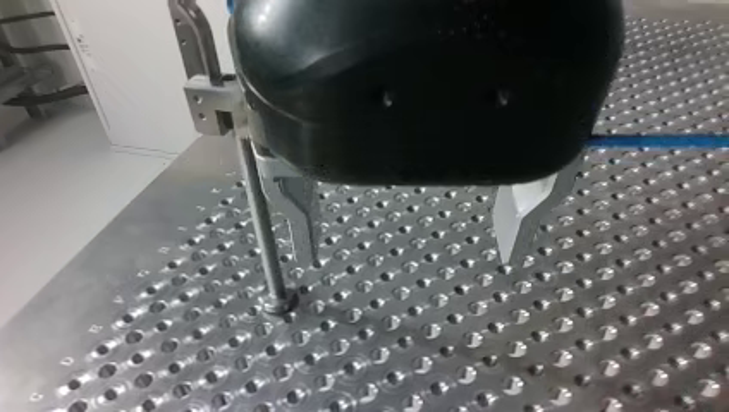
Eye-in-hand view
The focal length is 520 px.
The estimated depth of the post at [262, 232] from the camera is 23.9 centimetres.
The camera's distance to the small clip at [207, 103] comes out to 19.2 centimetres.
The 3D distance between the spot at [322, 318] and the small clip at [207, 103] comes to 12.2 centimetres.
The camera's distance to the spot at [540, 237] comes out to 30.3 centimetres.
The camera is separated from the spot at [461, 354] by 24.5 centimetres.
